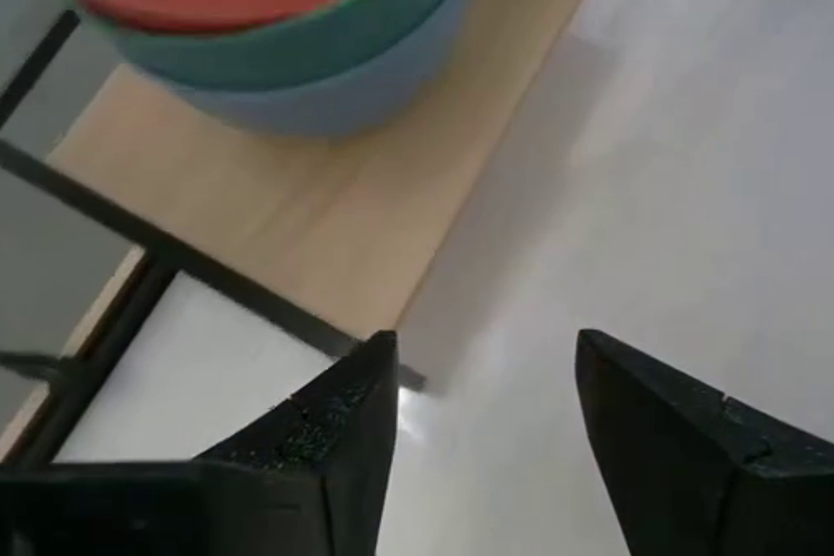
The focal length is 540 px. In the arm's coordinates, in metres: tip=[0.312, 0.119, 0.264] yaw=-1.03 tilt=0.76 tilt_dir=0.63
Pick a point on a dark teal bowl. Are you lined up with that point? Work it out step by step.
Dark teal bowl: at (385, 17)
Spot straight below the gripper: (491, 451)
Gap right in the image ≈ -0.030 m
Gap up in the image ≈ 0.119 m
Image right, in the arm's axes = (cos(yaw), sin(yaw)) = (cos(-1.03), sin(-1.03)) = (0.515, -0.857)
Image up, in the arm's axes = (-sin(yaw), cos(yaw)) = (0.857, 0.515)
Move = gap right × image right + gap up × image up = -0.030 × (0.515, -0.857) + 0.119 × (0.857, 0.515) = (0.087, 0.087) m
Target = tip + move = (0.312, 0.119) + (0.087, 0.087) = (0.399, 0.206) m
Distance to move = √(0.087² + 0.087²) = 0.123 m
Lined up (within 0.02 m)? 0.123 ≥ 0.02, so no
